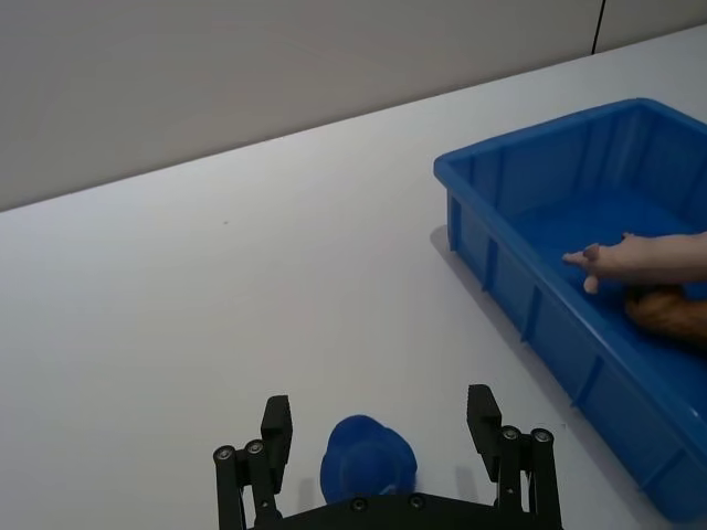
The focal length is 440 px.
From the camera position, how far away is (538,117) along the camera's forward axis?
0.45 metres

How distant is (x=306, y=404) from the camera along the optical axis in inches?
9.71

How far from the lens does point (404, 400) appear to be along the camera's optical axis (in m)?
0.24

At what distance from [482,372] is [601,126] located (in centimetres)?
19.8

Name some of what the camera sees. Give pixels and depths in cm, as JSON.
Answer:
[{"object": "box", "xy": [519, 254], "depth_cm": 22.1}, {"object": "pig", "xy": [647, 258], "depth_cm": 23.2}, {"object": "brown animal", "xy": [669, 313], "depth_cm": 23.7}]

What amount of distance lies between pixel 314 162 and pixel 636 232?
27.4 centimetres

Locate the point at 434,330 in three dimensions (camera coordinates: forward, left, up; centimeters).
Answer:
(27.4, -5.0, -4.6)

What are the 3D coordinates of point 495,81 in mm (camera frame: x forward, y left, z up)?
(528, -171, 216)

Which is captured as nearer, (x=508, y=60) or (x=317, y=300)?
(x=317, y=300)

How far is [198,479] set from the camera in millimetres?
225

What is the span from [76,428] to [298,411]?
12.7 cm

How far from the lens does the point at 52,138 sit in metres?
0.40

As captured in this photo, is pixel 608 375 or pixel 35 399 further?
pixel 35 399

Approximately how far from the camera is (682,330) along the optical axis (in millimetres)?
235

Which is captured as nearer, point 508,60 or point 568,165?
point 568,165

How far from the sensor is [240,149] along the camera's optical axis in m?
0.46

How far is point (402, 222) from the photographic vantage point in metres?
0.34

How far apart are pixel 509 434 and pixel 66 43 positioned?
1.433ft
